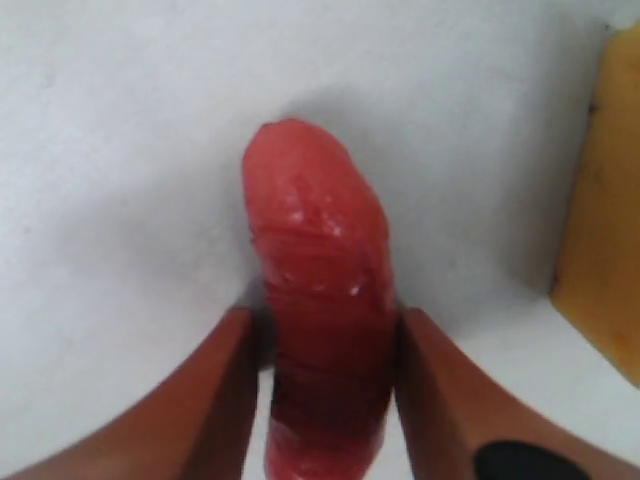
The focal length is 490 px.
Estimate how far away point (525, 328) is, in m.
0.13
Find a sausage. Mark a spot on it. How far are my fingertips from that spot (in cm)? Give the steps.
Where the fingertips would meet: pixel (325, 348), depth ≈ 12.0 cm
Sausage: pixel (314, 250), depth ≈ 9.2 cm
Forward = object depth − fingertip depth = 9.2 − 12.0 = -2.8 cm
Right of the fingertips ≈ -0.2 cm
Down from the fingertips ≈ -2.6 cm
Straight-line distance = √(forward² + right² + down²) = √((-2.8)² + (-0.2)² + (-2.6)²) = 3.8 cm
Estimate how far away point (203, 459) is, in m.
0.07
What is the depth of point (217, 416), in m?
0.08
